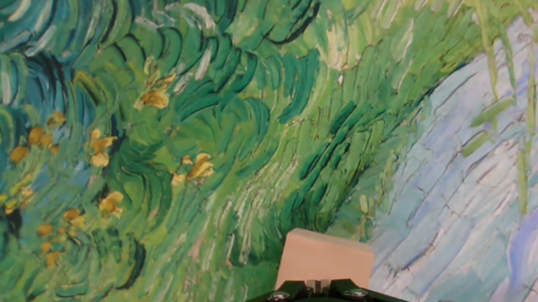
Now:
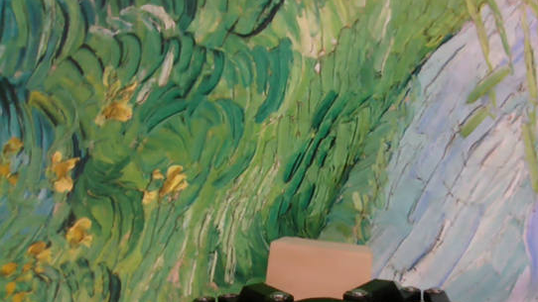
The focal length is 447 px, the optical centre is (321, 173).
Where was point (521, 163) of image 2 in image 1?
[513, 186]
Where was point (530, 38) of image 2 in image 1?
[535, 74]
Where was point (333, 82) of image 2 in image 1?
[353, 94]
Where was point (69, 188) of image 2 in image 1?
[105, 163]
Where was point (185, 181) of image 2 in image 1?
[211, 169]
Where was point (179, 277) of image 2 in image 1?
[198, 253]
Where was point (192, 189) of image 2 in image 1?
[217, 176]
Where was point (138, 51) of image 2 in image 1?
[179, 46]
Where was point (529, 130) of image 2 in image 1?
[523, 157]
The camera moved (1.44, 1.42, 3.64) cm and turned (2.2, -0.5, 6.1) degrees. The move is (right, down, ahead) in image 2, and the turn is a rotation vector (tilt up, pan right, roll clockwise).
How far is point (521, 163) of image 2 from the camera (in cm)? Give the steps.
Same point in image 1: (513, 186)
Lens distortion: small
Without the rotation = (513, 186) rotated by (-2.2, 0.5, -6.1) degrees = (519, 182)
Disparity in y = 182 - 163 = 19 px
Pixels from centre = 182 - 173 = 9 px
Depth = (focal length × move down - pixels from centre × move ahead) / disparity = (447 × 1.42 - 9 × 3.64) / 19 = (634.74 - 32.76) / 19 = 601.98 / 19 = 31.7 cm
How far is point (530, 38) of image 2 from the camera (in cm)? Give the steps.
Same point in image 1: (535, 74)
Lens distortion: small
Without the rotation = (535, 74) rotated by (-2.2, 0.5, -6.1) degrees = (527, 69)
Disparity in y = 69 - 38 = 31 px
Pixels from centre = 69 - 173 = -104 px
Depth = (focal length × move down - pixels from centre × move ahead) / disparity = (447 × 1.42 - (-104) × 3.64) / 31 = (634.74 - (-378.56)) / 31 = 1013.3 / 31 = 32.7 cm
